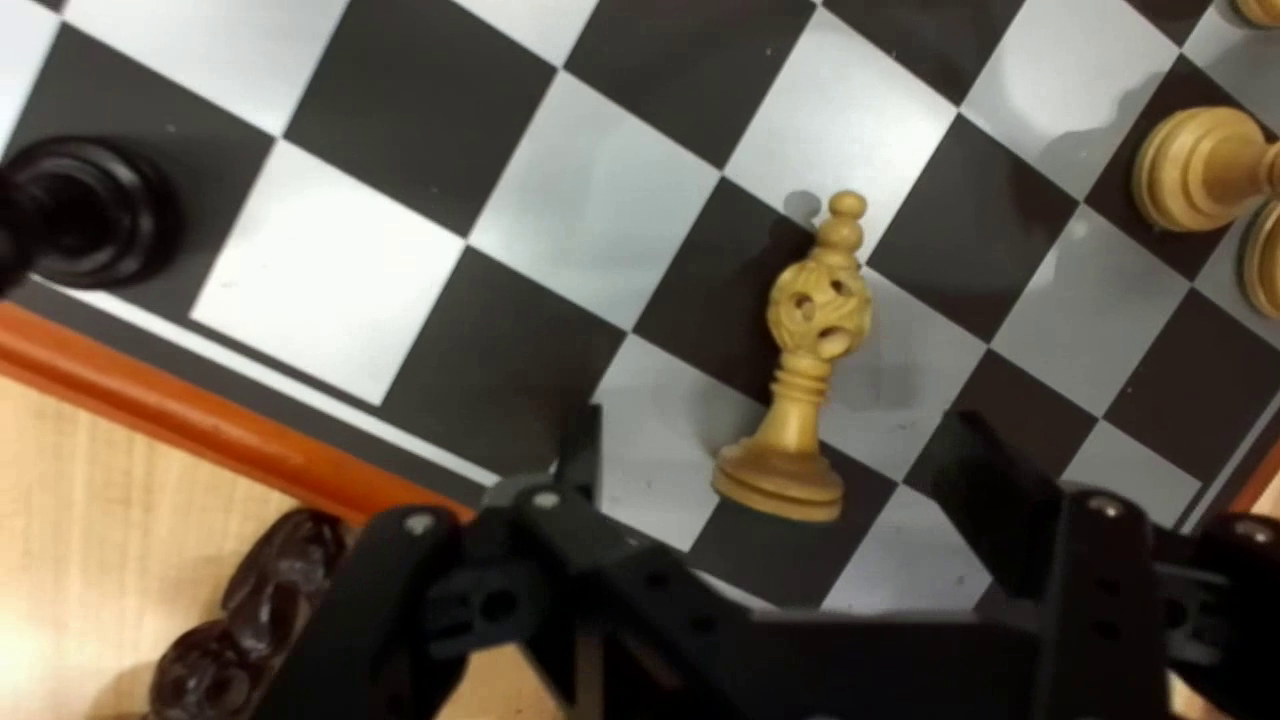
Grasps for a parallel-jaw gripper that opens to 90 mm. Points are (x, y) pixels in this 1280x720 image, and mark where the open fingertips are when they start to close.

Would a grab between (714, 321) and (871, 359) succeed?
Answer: Yes

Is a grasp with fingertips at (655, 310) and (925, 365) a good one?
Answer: Yes

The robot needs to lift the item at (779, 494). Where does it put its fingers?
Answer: [[709, 327], [882, 352]]

